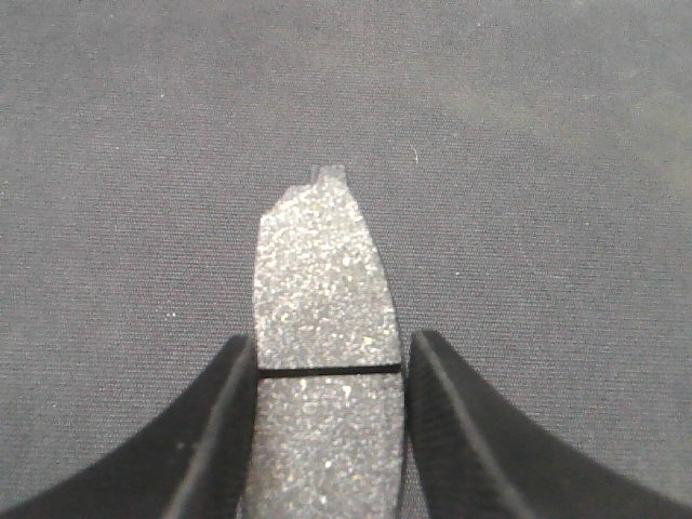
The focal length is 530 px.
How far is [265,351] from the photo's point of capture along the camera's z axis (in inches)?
4.57

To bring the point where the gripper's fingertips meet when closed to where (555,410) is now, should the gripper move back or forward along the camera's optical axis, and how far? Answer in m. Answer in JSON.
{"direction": "forward", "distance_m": 0.141}

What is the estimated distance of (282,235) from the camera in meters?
0.130

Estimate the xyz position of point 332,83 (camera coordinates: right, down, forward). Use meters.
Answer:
(-0.001, -0.100, 0.345)

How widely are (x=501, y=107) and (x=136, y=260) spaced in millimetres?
239

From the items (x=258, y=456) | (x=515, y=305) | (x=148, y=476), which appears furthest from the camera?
(x=515, y=305)

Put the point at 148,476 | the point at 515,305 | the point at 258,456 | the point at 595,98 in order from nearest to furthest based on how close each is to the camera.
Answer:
the point at 148,476 → the point at 258,456 → the point at 515,305 → the point at 595,98

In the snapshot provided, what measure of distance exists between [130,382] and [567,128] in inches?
11.52

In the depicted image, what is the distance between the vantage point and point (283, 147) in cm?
32.1

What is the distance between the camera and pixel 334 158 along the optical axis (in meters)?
0.318

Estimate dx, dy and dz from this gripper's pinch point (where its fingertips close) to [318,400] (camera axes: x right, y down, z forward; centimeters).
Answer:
(-0.3, 0.3, -1.0)

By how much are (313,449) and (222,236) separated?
19.8cm

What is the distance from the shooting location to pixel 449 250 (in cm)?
29.5

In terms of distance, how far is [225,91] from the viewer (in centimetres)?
33.9

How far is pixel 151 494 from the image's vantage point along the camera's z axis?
0.063m

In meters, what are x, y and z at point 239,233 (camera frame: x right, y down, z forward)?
(-0.052, -0.003, 0.295)

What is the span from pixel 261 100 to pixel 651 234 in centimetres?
24.5

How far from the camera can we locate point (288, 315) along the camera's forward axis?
0.120 metres

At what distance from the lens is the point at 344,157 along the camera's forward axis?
1.047 feet

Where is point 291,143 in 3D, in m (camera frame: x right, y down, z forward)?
(-0.026, -0.058, 0.323)

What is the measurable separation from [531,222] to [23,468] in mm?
285

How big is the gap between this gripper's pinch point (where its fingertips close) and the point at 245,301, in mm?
164

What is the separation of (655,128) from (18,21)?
0.417 metres

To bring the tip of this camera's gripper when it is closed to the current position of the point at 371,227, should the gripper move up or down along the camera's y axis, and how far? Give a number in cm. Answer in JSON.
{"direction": "up", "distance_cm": 3.6}

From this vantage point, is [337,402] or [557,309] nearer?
[337,402]

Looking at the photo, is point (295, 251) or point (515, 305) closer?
point (295, 251)
